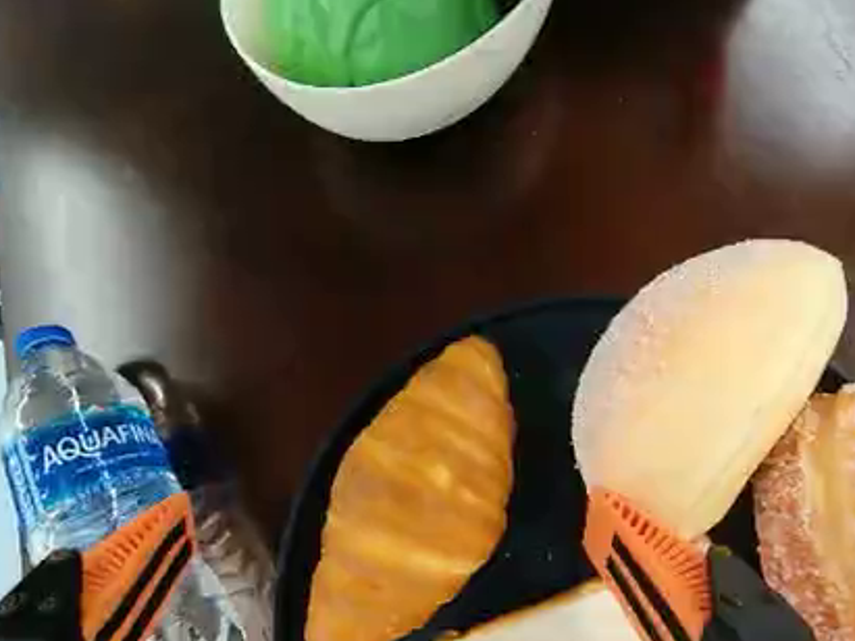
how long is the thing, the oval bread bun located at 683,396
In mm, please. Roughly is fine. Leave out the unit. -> 97
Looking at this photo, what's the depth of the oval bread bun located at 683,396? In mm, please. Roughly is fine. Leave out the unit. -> 152
